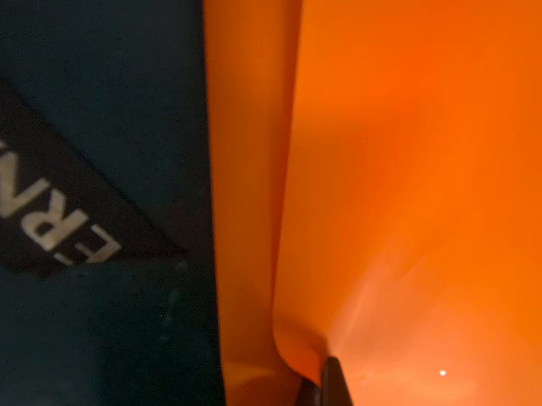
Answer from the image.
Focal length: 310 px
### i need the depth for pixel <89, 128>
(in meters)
Its depth is about 0.076 meters.

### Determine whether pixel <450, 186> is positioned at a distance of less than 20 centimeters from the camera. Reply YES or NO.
YES

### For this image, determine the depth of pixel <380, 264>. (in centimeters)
Around 8.6 centimeters.

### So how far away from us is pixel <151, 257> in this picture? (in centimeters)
Somewhere near 8.2 centimeters.

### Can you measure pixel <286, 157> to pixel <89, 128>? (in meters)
Approximately 0.044 meters.

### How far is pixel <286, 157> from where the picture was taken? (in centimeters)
Close to 7.9 centimeters.

